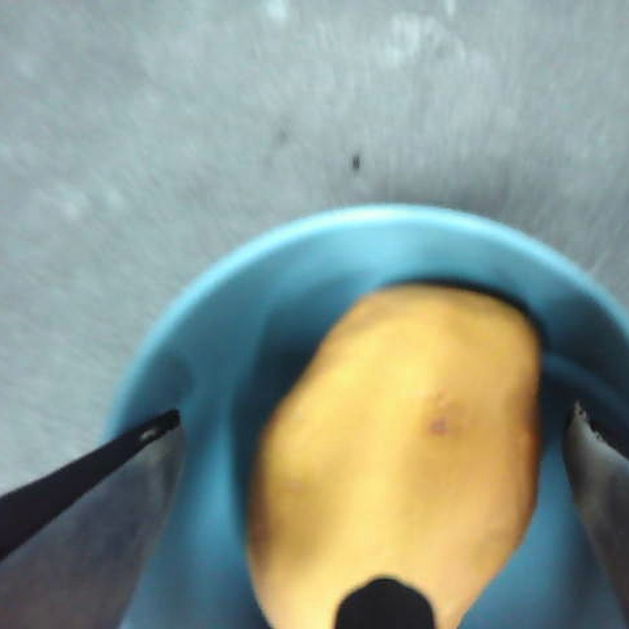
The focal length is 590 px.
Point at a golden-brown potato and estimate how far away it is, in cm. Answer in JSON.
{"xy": [397, 447], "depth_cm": 11.7}
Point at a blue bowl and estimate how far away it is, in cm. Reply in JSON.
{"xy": [209, 380], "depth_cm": 14.1}
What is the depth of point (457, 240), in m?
0.13
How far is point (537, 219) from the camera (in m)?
0.18
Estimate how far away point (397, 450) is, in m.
0.12
